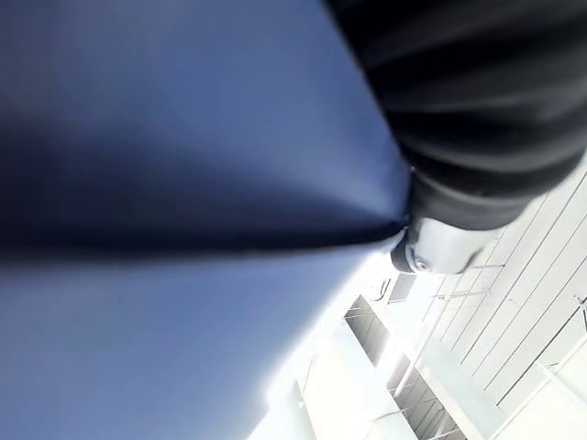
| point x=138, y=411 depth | 7.2 centimeters |
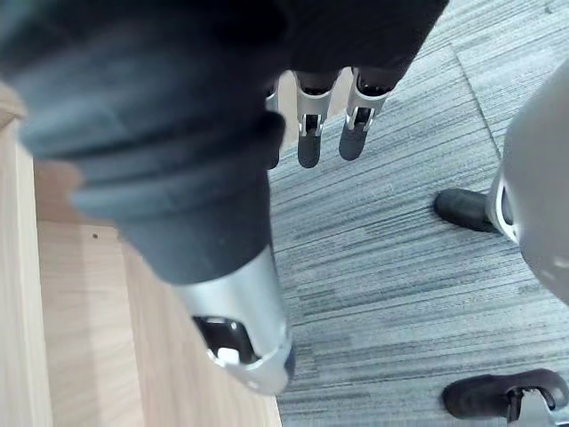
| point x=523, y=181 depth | 16.0 centimeters |
